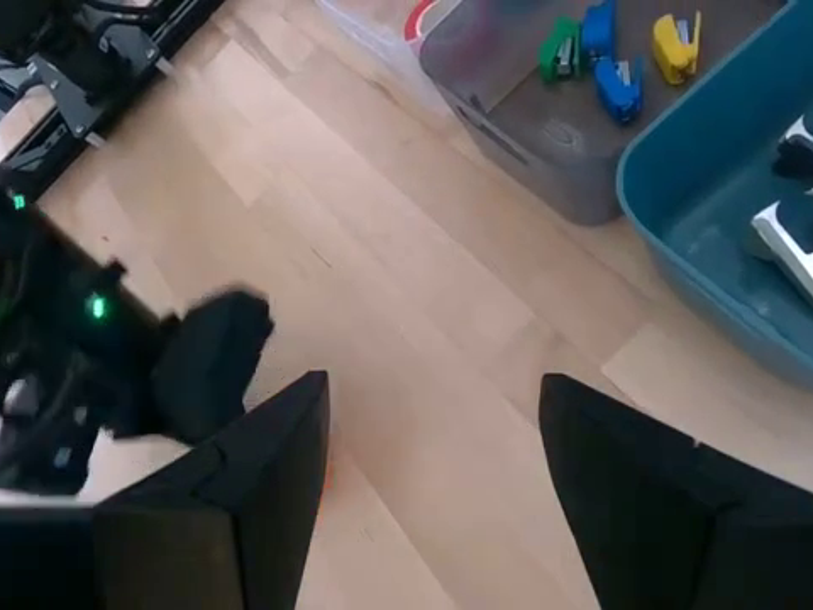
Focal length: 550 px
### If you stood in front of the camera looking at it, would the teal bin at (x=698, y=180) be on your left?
Yes

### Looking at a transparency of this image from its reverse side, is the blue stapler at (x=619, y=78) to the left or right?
Left

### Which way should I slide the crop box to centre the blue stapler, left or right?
Right

